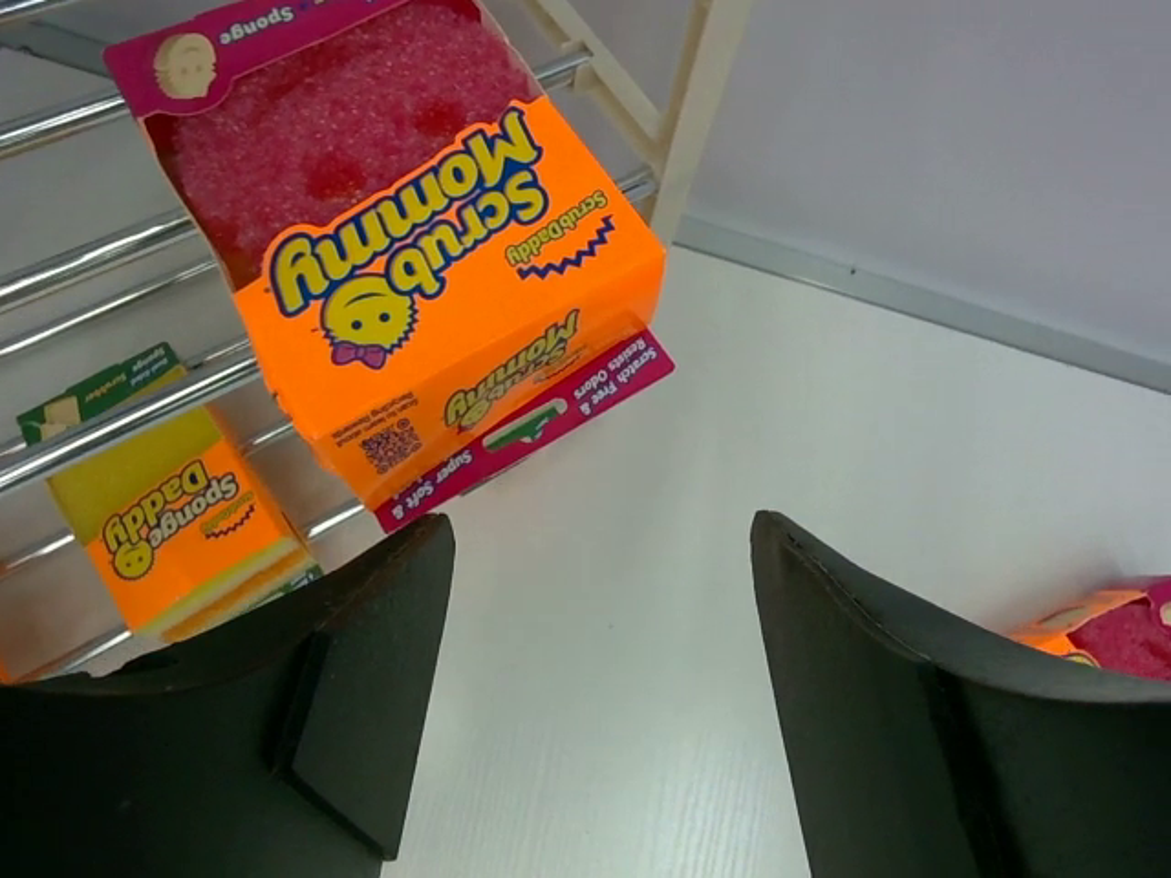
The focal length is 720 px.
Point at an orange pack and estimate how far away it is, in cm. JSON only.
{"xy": [416, 302], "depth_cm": 17.9}
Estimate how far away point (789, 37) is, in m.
0.337
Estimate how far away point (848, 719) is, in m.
0.093
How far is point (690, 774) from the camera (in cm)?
37.9
